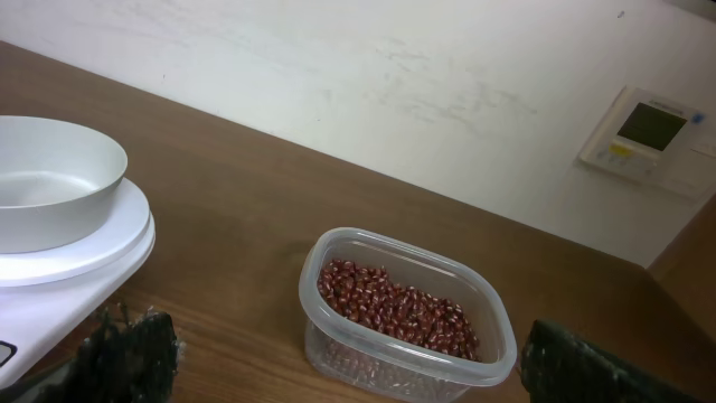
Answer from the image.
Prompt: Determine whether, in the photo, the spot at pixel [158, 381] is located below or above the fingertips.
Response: In the photo, the spot at pixel [158, 381] is below the fingertips.

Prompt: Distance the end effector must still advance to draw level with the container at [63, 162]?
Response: About 0.21 meters.

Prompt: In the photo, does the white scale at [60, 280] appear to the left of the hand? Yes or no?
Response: yes

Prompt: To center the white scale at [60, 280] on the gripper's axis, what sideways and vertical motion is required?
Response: The gripper should go 0.19 meters to the left and 0.08 meters down.

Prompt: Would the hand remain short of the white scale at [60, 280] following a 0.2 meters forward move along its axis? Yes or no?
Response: no

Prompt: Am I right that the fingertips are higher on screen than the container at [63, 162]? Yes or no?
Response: No.

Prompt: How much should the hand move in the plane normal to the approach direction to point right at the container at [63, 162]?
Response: To line the gripper up with the container at [63, 162] in its own frame, it should move 0.24 meters to the left and 0.02 meters down.

